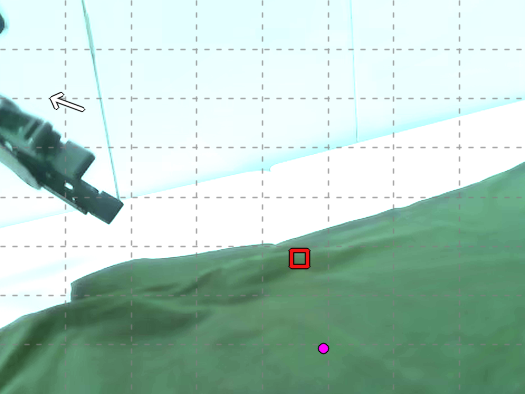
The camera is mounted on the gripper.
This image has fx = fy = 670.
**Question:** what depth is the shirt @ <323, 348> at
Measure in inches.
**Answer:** roughly 16.2 in

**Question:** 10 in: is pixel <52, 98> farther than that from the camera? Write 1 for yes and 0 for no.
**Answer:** 1

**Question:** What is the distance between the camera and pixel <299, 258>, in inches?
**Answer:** roughly 21.6 in

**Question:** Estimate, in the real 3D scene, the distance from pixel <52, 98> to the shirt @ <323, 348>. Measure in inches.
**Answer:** roughly 20.1 in

